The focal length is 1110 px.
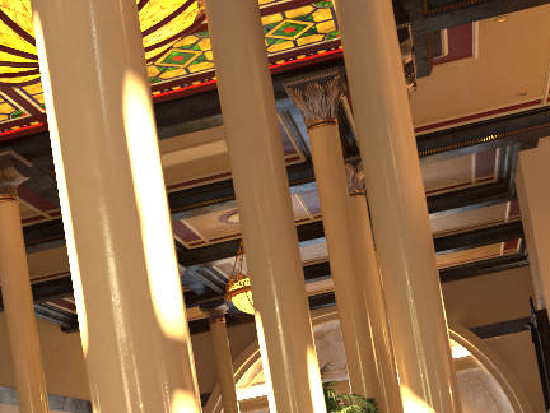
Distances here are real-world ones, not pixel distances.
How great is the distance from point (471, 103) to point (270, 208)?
31.4 ft

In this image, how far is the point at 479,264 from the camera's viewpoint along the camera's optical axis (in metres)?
27.9

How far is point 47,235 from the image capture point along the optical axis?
1782 cm

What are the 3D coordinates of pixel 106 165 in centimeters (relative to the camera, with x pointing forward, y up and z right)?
(361, 12, -54)

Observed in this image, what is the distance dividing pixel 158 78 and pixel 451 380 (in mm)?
7310

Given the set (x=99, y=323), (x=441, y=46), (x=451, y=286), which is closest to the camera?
(x=99, y=323)

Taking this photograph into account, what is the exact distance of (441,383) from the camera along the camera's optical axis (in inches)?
261

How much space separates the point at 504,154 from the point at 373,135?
12116 millimetres

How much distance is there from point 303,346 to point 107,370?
3.49 m

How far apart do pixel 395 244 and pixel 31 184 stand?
901 centimetres

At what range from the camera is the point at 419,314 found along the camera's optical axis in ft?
22.1

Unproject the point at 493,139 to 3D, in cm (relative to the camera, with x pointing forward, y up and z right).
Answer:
(1694, 93, 320)

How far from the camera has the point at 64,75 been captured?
370cm

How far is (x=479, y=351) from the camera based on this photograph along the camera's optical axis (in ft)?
91.4

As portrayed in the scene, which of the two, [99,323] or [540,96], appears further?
[540,96]

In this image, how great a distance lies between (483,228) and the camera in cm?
2415

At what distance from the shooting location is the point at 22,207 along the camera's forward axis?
16860 mm

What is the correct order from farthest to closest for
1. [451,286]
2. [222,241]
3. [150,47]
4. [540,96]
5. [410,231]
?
[451,286] → [222,241] → [540,96] → [150,47] → [410,231]

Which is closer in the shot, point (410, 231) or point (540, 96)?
point (410, 231)

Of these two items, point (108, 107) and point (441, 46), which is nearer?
point (108, 107)

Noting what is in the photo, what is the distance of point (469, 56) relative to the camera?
1433cm

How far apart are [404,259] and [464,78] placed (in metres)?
8.60

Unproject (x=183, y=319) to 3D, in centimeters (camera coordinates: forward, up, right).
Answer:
(361, -37, -29)
